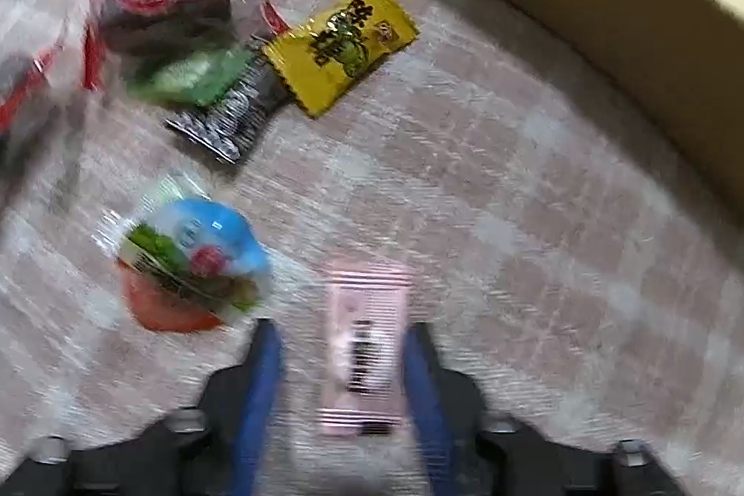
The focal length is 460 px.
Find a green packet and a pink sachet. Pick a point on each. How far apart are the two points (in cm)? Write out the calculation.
Green packet: at (194, 79), depth ≈ 13.9 cm
Pink sachet: at (367, 293), depth ≈ 12.6 cm
Offset across the image ≈ 8.6 cm
Depth offset = 13.9 - 12.6 = 1.3 cm
Straight-line distance = √(offset across the image² + depth offset²) = √(8.6² + 1.3²) = 8.7 cm
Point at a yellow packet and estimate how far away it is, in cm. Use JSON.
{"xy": [322, 56], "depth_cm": 13.8}
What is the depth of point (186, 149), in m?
0.141
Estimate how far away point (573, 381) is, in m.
0.114
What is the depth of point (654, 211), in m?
0.124
